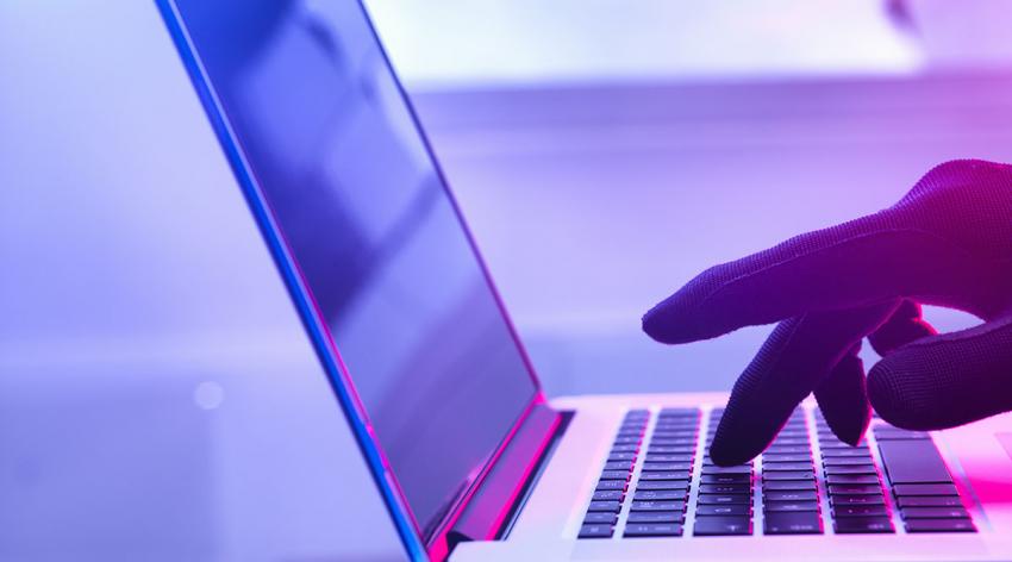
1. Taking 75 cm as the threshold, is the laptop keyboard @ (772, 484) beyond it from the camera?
No.
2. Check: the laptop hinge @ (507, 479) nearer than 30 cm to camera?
No.
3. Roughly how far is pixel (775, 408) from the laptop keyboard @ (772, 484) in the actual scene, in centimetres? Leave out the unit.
2.7
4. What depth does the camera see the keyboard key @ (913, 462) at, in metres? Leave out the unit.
0.480
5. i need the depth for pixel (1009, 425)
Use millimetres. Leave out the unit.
525
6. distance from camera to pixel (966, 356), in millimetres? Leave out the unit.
423
